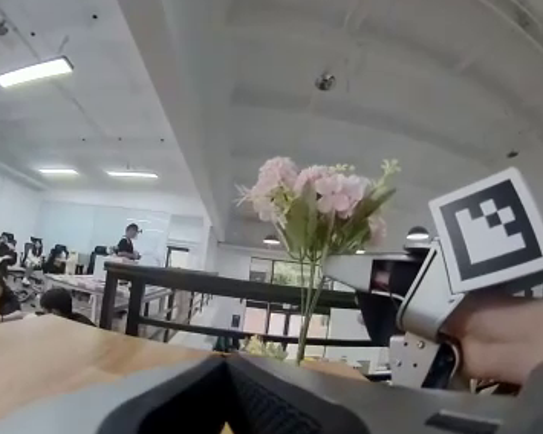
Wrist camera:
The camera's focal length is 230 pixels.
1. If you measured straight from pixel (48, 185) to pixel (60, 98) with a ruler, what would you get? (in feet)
9.8
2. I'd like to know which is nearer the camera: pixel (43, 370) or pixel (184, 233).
pixel (43, 370)
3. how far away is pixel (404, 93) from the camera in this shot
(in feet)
9.6
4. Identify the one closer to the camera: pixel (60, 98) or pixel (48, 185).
pixel (60, 98)
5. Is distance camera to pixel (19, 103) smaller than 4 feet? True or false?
false
